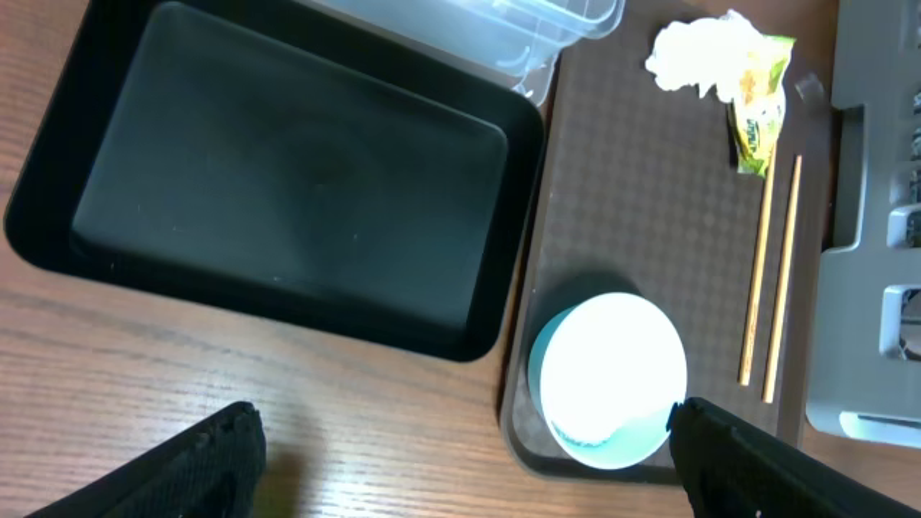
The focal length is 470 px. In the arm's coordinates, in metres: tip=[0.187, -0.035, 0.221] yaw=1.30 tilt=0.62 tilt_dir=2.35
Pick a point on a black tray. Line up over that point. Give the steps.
Black tray: at (279, 173)
Going straight down, the gripper lands at: (348, 335)
Gap right in the picture ≈ -0.045 m
Gap up in the picture ≈ 0.104 m
Picture right, in the arm's axes = (cos(yaw), sin(yaw)) = (cos(1.30), sin(1.30)) = (0.267, 0.964)
Picture up, in the arm's axes = (-sin(yaw), cos(yaw)) = (-0.964, 0.267)
Move = gap right * picture right + gap up * picture up = -0.045 * (0.267, 0.964) + 0.104 * (-0.964, 0.267) = (-0.112, -0.016) m
Goal = tip + move = (0.187, -0.035) + (-0.112, -0.016) = (0.075, -0.051) m
Distance to move = sqrt((-0.112)^2 + (-0.016)^2) = 0.113 m
Already lined up (within 0.02 m)? 0.113 >= 0.02, so no
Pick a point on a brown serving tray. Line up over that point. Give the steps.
Brown serving tray: at (651, 207)
Going straight down, the gripper lands at: (348, 335)
Gap right in the picture ≈ 0.249 m
Gap up in the picture ≈ 0.102 m
Picture right, in the arm's axes = (cos(yaw), sin(yaw)) = (cos(1.30), sin(1.30)) = (0.267, 0.964)
Picture up, in the arm's axes = (-sin(yaw), cos(yaw)) = (-0.964, 0.267)
Move = gap right * picture right + gap up * picture up = 0.249 * (0.267, 0.964) + 0.102 * (-0.964, 0.267) = (-0.032, 0.267) m
Goal = tip + move = (0.187, -0.035) + (-0.032, 0.267) = (0.155, 0.232) m
Distance to move = sqrt((-0.032)^2 + 0.267^2) = 0.269 m
Already lined up (within 0.02 m)? 0.269 >= 0.02, so no
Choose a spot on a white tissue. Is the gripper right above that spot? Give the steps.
White tissue: at (701, 48)
Going straight down, the gripper lands at: (348, 335)
Gap right in the picture ≈ 0.280 m
Gap up in the picture ≈ 0.237 m
Picture right, in the arm's axes = (cos(yaw), sin(yaw)) = (cos(1.30), sin(1.30)) = (0.267, 0.964)
Picture up, in the arm's axes = (-sin(yaw), cos(yaw)) = (-0.964, 0.267)
Move = gap right * picture right + gap up * picture up = 0.280 * (0.267, 0.964) + 0.237 * (-0.964, 0.267) = (-0.154, 0.333) m
Goal = tip + move = (0.187, -0.035) + (-0.154, 0.333) = (0.033, 0.298) m
Distance to move = sqrt((-0.154)^2 + 0.333^2) = 0.367 m
Lined up (within 0.02 m)? 0.367 >= 0.02, so no
